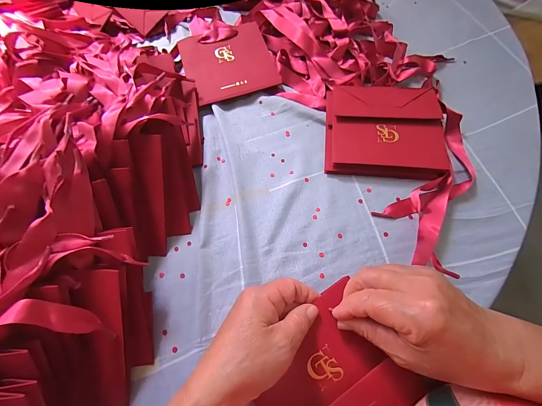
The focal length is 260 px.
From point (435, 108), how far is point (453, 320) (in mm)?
288

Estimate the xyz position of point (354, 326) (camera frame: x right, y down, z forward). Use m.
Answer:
(0.072, 0.106, 0.220)

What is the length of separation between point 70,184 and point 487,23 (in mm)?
687

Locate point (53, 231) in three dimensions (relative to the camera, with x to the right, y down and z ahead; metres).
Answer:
(-0.186, 0.024, 0.221)

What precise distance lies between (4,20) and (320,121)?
20.70 inches

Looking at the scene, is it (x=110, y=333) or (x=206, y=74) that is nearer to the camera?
(x=110, y=333)

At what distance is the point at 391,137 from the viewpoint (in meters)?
0.34

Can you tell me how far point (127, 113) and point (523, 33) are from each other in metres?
1.44

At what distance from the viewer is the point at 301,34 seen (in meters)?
0.41

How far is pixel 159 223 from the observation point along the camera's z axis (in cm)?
29.4

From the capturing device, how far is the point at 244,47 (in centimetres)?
43.1

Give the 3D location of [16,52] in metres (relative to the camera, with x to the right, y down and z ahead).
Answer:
(-0.361, -0.214, 0.366)

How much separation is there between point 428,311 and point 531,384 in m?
0.09

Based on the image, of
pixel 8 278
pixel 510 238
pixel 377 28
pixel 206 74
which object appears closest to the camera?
pixel 8 278

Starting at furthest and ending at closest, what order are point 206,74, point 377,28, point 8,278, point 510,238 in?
1. point 377,28
2. point 206,74
3. point 510,238
4. point 8,278

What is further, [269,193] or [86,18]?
[86,18]

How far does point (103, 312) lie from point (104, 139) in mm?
167

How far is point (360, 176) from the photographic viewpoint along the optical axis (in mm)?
338

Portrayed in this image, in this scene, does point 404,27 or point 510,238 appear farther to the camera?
point 404,27

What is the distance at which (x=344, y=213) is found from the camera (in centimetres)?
31.4

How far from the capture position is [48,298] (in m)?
0.21

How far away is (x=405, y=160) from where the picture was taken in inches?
12.77

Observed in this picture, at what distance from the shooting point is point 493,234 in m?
0.30
